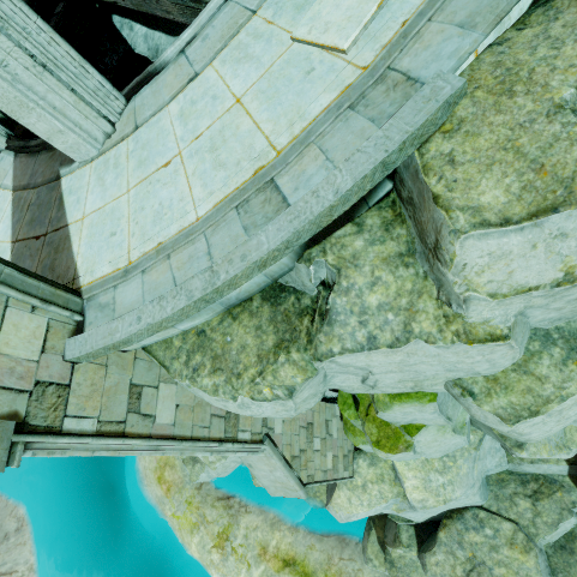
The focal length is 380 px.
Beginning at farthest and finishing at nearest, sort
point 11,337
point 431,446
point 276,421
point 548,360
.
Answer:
point 431,446, point 276,421, point 548,360, point 11,337

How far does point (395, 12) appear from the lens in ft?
11.9

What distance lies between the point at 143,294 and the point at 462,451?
30.6 ft

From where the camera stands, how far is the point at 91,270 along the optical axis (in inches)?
178

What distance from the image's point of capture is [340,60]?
376 cm

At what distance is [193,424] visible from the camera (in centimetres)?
565

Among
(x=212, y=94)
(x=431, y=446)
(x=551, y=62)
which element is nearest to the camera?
(x=551, y=62)

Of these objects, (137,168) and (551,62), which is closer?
(551,62)

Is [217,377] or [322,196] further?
[217,377]

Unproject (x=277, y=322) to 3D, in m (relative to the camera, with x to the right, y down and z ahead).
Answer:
(-0.12, 0.37, 4.08)

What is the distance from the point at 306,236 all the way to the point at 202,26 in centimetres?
371

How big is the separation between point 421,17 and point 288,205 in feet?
6.27

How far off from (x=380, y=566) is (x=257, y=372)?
1416cm

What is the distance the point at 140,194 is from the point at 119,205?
1.21 feet

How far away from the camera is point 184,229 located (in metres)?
3.97

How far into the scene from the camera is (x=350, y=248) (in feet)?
12.1

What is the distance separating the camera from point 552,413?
390cm

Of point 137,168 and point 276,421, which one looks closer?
point 137,168

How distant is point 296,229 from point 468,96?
1571mm

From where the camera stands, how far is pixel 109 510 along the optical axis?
1027 inches

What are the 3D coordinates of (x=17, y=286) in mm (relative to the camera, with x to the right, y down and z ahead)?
(-2730, -16, 3751)

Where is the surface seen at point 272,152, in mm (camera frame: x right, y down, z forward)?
(-159, -1269, 3748)

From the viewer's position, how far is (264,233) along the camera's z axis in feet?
10.8
